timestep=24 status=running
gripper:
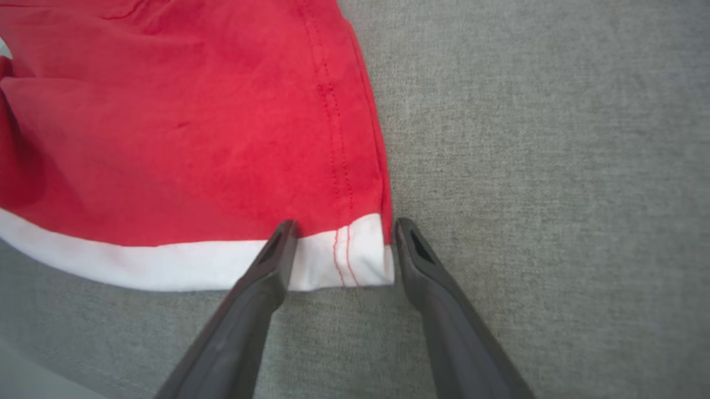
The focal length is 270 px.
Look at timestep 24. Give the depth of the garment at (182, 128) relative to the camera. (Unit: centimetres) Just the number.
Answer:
12.4
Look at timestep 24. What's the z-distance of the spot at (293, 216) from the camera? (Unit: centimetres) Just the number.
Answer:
10.5
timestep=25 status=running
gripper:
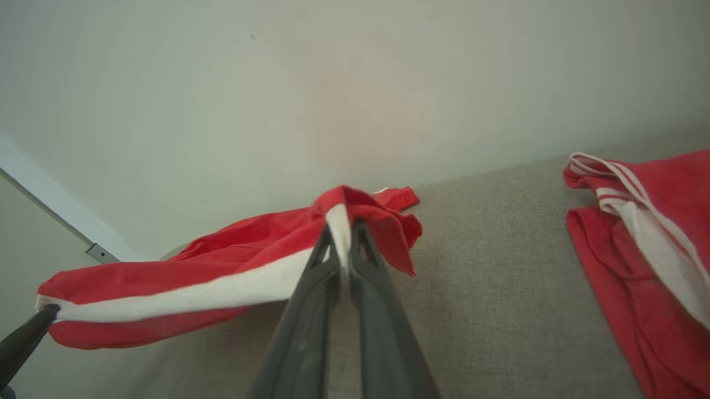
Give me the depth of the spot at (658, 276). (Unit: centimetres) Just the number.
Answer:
11.8
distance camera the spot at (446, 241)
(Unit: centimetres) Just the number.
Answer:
21.5
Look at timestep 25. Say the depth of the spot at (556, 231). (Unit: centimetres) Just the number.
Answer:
18.3
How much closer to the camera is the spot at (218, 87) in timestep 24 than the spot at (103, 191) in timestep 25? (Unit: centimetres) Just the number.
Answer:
59.6
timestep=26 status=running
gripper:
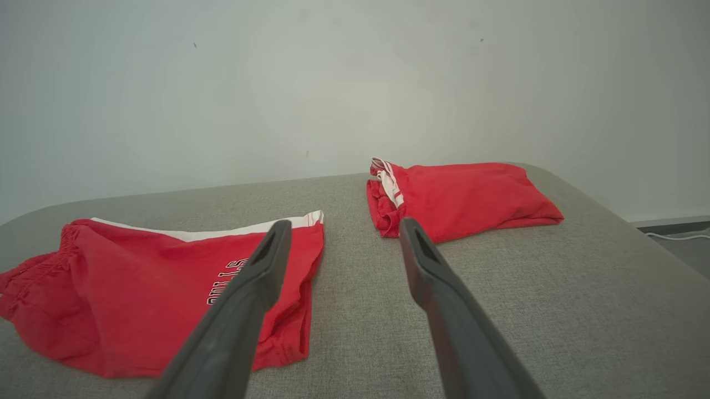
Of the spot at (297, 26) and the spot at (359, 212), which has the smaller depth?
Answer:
spot at (359, 212)
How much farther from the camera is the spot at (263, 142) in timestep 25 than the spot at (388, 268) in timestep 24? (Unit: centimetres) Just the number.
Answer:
38.9
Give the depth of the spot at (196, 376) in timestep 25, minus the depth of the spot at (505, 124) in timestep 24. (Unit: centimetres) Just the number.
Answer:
11.9
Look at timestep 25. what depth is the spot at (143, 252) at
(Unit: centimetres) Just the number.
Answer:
91.2
